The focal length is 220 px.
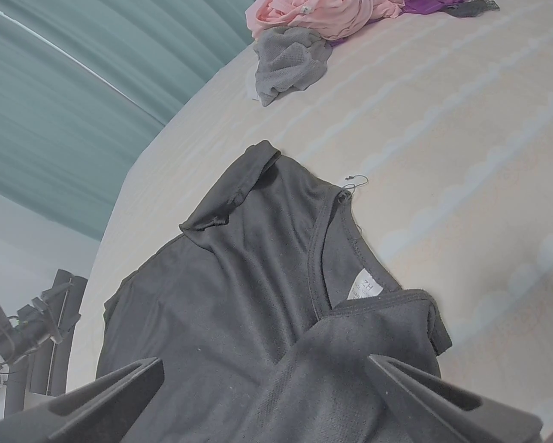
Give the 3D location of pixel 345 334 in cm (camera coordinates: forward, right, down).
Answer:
(12.8, 4.6, 7.1)

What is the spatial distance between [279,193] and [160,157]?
74.3cm

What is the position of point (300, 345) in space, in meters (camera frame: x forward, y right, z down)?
(0.140, 0.018, 0.086)

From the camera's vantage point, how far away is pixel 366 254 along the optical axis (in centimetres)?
16.0

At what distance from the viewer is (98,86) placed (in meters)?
1.12

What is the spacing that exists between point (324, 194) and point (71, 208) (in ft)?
8.53

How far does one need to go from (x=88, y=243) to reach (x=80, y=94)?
1.60m

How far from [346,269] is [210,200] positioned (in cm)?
19.6

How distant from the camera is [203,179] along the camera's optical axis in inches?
15.81

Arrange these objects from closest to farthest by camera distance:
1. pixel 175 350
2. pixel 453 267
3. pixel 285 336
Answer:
pixel 453 267 < pixel 285 336 < pixel 175 350

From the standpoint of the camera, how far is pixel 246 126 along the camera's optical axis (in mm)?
407

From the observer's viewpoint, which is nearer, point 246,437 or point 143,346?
point 246,437

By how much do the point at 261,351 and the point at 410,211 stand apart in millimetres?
163

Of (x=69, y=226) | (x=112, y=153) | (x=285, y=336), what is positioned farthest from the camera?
(x=69, y=226)

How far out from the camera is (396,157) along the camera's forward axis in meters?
0.19

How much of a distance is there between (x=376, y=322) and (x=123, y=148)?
197.1 centimetres

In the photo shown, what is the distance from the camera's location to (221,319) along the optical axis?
8.14 inches

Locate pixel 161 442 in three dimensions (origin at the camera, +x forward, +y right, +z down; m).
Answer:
(0.160, -0.131, 0.254)

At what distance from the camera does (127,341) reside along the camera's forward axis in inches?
11.83

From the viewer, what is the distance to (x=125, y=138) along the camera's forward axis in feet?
4.73

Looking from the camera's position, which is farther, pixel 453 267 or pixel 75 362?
pixel 75 362

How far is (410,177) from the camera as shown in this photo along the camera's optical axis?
0.17m

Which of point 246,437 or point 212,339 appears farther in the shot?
point 212,339
